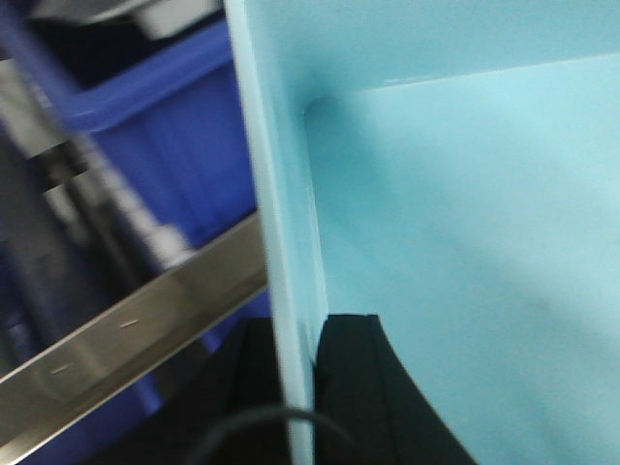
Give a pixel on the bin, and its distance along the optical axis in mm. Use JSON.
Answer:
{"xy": [464, 194], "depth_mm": 184}

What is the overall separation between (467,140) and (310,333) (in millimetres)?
120

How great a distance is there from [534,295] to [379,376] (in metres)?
0.111

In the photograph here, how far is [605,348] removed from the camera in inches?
6.30

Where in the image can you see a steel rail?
(127, 339)

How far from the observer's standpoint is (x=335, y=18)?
15.6cm

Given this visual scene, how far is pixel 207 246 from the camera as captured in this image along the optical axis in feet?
1.266

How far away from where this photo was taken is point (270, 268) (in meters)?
0.098

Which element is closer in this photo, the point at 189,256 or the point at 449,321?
the point at 449,321

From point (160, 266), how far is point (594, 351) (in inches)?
14.68

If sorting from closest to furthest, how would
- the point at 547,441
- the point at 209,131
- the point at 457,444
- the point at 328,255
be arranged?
the point at 457,444
the point at 547,441
the point at 328,255
the point at 209,131

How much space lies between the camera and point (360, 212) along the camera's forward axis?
187 millimetres

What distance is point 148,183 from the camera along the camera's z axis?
37.2 cm

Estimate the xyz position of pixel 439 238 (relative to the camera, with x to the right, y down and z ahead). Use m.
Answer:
(0.053, 0.011, 0.180)

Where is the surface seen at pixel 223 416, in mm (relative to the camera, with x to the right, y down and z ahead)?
(-11, 31, 73)

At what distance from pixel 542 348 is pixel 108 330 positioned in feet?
0.999

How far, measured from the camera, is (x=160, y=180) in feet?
1.231

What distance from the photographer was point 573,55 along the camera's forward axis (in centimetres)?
19.0

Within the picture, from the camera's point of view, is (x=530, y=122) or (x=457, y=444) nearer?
(x=457, y=444)
